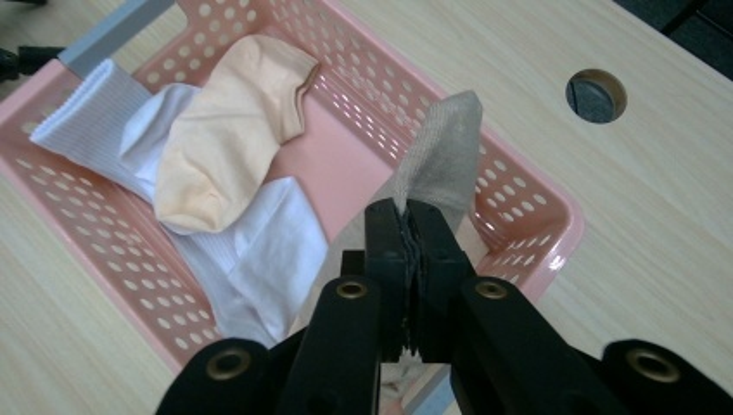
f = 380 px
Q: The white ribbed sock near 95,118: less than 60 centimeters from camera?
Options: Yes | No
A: Yes
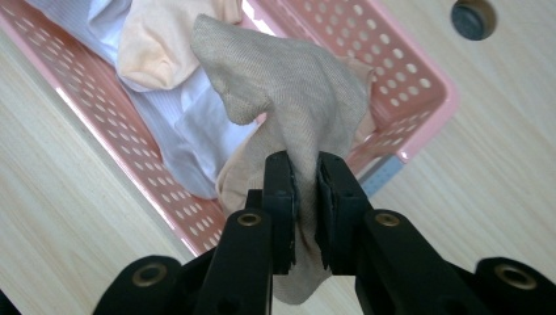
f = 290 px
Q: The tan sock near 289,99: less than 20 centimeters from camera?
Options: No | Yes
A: Yes
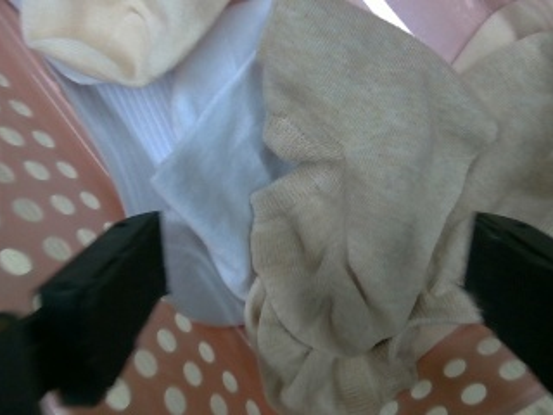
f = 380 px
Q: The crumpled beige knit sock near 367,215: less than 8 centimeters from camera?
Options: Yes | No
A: No
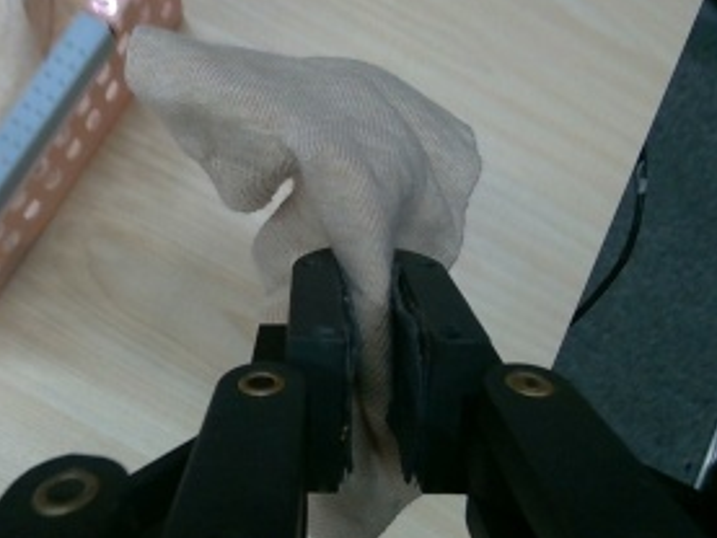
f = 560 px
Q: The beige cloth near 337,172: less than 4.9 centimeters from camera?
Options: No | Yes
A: No
